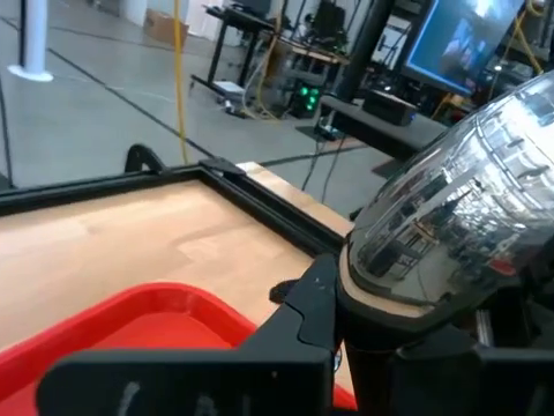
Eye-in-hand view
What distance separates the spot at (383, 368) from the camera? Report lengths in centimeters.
6.0 cm
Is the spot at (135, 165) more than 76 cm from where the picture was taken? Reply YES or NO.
NO
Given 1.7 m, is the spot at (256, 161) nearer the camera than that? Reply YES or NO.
NO
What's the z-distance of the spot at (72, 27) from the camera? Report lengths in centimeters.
510.0 cm
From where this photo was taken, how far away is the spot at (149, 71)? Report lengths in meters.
4.683 m
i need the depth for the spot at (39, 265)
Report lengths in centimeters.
37.1 cm
